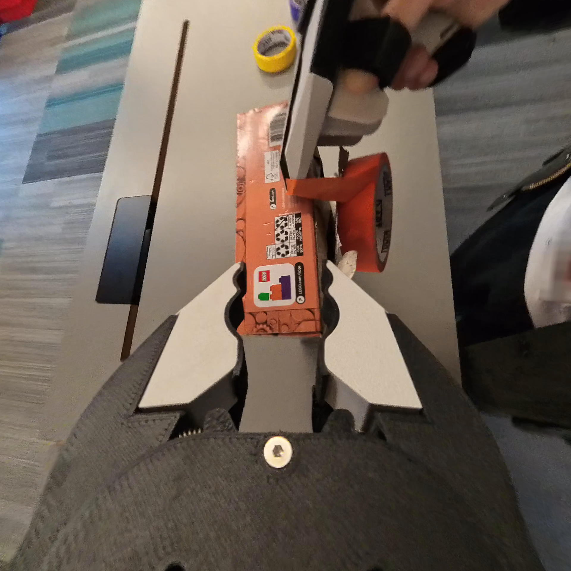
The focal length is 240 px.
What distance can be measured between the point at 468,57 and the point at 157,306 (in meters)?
0.541

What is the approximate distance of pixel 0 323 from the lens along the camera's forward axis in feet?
5.281

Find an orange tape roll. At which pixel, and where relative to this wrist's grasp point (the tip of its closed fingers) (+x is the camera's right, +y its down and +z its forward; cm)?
(365,213), offset (5.8, -3.7, 1.8)

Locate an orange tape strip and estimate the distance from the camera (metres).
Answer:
(321, 187), 0.164 metres

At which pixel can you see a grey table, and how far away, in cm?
[200, 173], 53.7 cm

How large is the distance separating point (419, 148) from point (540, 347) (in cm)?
36.9

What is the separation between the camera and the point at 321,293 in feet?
0.511

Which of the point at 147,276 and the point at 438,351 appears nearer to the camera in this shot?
the point at 438,351

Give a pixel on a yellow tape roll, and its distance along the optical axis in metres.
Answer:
(274, 48), 0.570 metres

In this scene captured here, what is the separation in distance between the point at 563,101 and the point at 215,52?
1.589m

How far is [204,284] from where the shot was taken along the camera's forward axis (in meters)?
0.475

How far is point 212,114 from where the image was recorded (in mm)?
568

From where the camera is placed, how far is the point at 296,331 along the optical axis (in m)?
0.150

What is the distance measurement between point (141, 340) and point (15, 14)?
4238 millimetres

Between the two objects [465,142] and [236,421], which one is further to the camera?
[465,142]

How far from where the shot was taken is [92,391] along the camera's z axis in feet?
1.561

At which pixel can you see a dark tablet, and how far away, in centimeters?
(124, 246), 53.9 centimeters

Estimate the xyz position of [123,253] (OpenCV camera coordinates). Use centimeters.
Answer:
(-36.2, -7.1, 53.5)

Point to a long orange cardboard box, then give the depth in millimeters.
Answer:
(275, 235), 170 millimeters

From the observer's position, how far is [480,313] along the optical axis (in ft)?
1.219

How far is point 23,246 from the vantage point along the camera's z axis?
172.0 centimetres

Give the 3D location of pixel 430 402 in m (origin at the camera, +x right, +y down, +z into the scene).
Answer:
(0.038, 0.031, 0.063)

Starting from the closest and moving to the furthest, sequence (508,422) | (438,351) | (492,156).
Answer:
(438,351)
(508,422)
(492,156)
